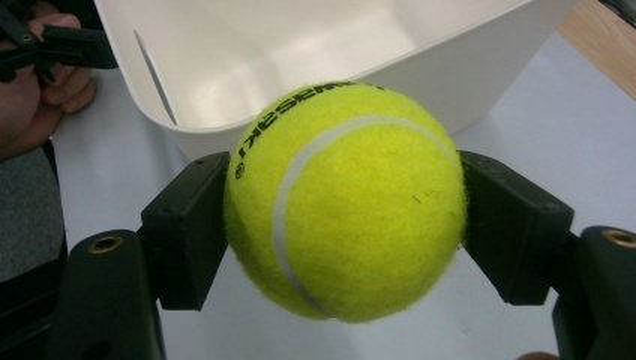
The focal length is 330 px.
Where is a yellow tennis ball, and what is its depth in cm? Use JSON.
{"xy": [345, 197], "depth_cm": 7.1}
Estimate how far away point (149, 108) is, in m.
0.134
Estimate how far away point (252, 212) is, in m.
0.080
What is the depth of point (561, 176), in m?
0.268
